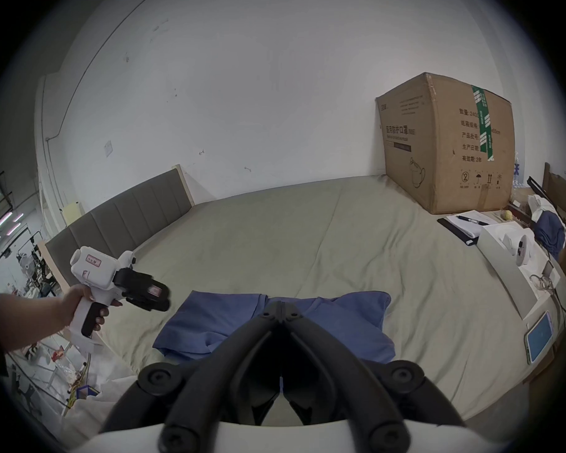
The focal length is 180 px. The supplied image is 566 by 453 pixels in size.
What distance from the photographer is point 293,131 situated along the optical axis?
3.308 feet

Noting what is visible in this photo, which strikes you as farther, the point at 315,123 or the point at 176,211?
the point at 176,211

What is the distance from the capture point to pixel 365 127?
90.5 cm

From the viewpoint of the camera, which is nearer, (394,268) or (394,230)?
(394,268)

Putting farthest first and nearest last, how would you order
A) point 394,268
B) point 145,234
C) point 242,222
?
1. point 145,234
2. point 242,222
3. point 394,268

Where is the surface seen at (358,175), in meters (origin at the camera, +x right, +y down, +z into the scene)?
(0.500, -0.337, 1.074)

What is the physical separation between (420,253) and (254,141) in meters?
1.103

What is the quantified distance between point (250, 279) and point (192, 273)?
21.8 centimetres

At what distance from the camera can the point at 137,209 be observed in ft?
2.792

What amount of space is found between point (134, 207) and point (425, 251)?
1381 millimetres

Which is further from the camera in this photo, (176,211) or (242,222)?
(176,211)

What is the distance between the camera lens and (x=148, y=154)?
1.237 m

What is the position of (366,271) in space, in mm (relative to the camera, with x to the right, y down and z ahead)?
(188, 100, 363)

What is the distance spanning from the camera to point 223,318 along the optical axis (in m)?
0.313

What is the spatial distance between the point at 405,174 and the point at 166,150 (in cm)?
170.2

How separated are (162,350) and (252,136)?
3.890 ft

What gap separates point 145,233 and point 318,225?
3.400ft

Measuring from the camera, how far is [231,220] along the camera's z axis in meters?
0.824

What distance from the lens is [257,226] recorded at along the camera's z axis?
69.7 cm

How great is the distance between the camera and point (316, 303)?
11.92 inches

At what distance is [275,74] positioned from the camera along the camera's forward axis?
83.4 cm

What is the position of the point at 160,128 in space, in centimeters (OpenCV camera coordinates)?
(-102.4, -83.4, 110.5)

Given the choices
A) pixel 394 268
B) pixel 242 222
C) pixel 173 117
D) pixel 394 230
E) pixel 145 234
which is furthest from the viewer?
pixel 173 117
